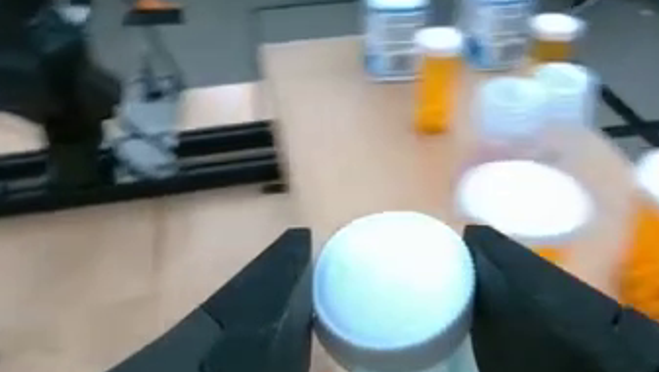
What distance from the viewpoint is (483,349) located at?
0.10m

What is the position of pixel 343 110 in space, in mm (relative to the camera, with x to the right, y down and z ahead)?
(9, -50, 413)

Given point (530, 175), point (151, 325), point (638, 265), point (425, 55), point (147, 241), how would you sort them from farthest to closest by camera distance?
point (147, 241)
point (151, 325)
point (425, 55)
point (638, 265)
point (530, 175)

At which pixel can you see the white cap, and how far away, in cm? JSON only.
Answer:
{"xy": [394, 280], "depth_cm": 9.9}

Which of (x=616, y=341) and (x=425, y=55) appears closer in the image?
(x=616, y=341)

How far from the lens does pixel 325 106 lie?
41.8 centimetres

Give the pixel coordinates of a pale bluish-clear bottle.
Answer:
(394, 325)

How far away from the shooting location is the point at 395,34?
0.41m

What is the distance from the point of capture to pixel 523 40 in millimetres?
442

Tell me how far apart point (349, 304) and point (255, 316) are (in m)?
0.03

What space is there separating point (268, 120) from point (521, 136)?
36.2 centimetres

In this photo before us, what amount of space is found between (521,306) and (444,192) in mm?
270

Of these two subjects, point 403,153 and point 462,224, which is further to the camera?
point 403,153

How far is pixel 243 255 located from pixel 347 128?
0.17 meters

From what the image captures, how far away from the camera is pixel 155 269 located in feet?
1.67

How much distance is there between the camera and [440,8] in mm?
2829

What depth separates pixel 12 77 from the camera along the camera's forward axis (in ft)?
1.56

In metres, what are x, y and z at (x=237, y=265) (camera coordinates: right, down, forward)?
(-0.073, 0.062, 0.509)

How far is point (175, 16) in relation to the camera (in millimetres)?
2864
